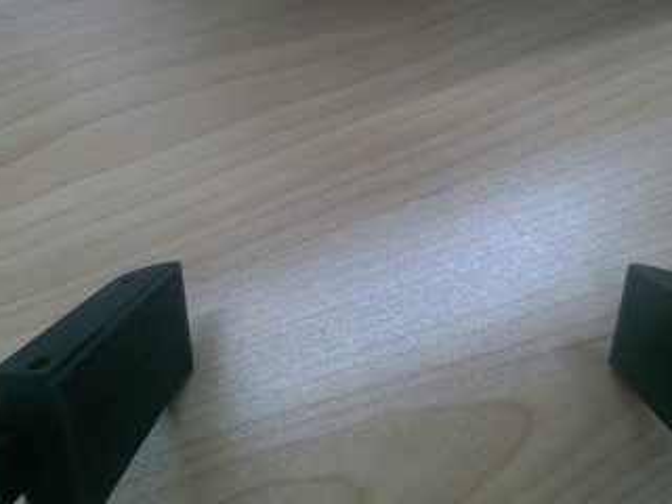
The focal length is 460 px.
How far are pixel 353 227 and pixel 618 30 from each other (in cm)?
14.7

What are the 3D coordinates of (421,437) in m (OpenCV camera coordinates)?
(0.022, 0.047, 0.115)

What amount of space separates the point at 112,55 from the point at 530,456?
0.668 ft

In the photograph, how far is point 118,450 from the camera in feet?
0.23

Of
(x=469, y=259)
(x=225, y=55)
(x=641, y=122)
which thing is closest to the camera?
(x=469, y=259)

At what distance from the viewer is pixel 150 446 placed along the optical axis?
0.10m

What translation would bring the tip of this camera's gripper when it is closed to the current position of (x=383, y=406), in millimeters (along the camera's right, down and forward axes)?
(-3, 33, 6)

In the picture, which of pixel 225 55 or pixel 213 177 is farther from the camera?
pixel 225 55

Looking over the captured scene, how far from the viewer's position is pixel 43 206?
0.15 m

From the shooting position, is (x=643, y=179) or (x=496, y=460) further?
(x=643, y=179)

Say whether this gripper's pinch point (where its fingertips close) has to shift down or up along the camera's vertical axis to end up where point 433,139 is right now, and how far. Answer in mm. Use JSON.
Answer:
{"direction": "up", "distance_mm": 47}

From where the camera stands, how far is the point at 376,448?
0.11 metres

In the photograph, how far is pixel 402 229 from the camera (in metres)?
0.14

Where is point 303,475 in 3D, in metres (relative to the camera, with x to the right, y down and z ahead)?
(-0.008, 0.055, 0.112)

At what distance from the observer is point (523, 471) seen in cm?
11.0

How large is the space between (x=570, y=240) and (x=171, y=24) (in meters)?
0.18

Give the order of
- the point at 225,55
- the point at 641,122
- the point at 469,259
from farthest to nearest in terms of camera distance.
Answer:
the point at 225,55, the point at 641,122, the point at 469,259

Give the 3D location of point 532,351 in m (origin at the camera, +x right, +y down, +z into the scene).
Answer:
(0.055, 0.028, 0.124)

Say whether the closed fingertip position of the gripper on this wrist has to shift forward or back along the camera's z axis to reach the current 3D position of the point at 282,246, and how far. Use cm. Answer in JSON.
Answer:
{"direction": "forward", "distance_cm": 2.9}

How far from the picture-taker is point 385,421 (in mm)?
117

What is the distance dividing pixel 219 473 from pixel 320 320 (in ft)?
0.15

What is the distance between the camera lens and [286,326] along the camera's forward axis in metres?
0.13

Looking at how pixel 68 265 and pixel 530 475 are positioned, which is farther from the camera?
pixel 68 265

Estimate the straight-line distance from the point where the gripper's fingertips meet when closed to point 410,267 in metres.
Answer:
0.03

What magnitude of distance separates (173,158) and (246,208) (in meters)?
0.04

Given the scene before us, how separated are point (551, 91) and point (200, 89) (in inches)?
5.25

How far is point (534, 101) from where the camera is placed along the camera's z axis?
0.17m
